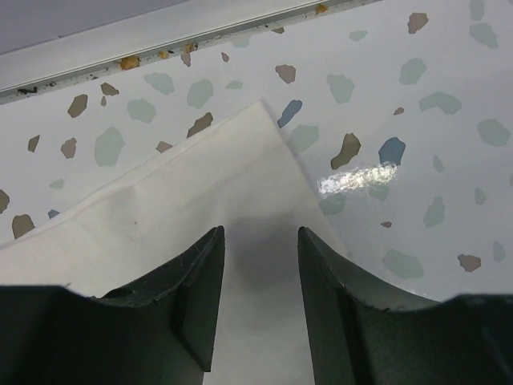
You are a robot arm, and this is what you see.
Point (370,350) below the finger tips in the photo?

yes

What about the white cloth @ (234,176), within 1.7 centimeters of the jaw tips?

no

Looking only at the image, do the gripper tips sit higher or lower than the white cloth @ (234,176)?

lower

